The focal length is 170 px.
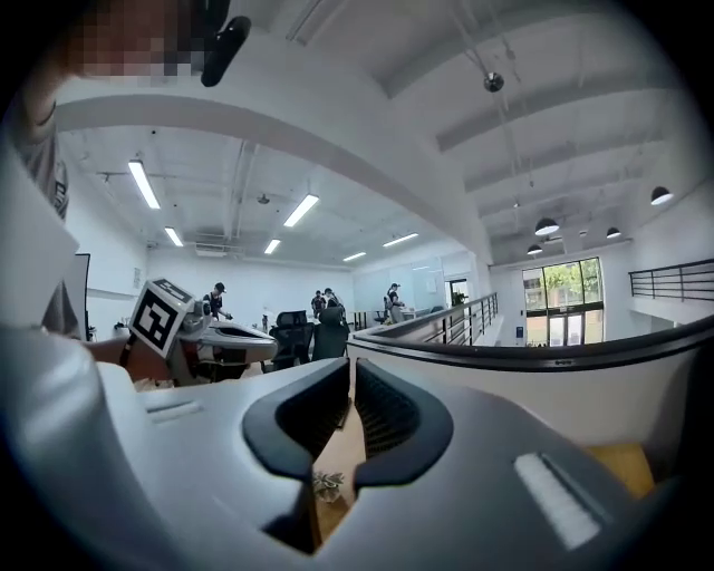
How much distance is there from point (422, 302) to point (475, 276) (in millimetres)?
1752

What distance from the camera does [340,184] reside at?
3.241 m

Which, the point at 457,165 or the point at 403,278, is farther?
the point at 403,278

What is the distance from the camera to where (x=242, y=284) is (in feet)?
16.868

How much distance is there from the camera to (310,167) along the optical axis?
268.9 centimetres

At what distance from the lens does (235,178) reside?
7.965 feet

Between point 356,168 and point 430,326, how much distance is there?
162.0 cm

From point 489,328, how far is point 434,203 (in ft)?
13.639

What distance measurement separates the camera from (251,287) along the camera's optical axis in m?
5.291

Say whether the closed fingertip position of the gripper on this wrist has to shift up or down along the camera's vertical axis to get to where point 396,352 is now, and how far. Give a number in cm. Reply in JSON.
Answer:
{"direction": "down", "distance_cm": 23.9}

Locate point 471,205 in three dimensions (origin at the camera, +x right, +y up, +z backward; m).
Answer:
(2.988, 1.991, -3.702)

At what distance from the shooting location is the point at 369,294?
5.841m

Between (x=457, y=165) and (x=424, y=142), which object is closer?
(x=424, y=142)

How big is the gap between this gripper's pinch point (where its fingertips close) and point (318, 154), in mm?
1266

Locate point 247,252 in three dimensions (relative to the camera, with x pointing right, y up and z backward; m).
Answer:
(-3.799, 1.015, -5.213)

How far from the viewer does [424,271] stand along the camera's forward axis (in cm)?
506.8

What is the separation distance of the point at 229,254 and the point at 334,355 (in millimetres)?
5564

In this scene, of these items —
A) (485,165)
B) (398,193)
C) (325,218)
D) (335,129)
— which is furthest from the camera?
(325,218)

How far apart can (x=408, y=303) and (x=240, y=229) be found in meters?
5.767

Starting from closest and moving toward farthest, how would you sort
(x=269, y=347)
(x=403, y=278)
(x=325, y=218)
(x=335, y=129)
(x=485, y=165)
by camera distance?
(x=269, y=347) → (x=335, y=129) → (x=485, y=165) → (x=325, y=218) → (x=403, y=278)

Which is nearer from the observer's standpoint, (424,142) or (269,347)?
(269,347)

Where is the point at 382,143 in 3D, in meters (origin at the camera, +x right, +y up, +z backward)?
(0.223, 1.230, -1.243)

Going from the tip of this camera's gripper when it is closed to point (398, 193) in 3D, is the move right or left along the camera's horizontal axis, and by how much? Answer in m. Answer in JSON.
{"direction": "right", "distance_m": 0.400}

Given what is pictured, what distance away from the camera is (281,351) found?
5.298 feet

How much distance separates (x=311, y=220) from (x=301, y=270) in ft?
7.236

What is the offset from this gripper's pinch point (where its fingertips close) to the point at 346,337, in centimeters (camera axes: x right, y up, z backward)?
(-8.1, -41.4, -127.3)

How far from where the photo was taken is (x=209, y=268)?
4.567 metres
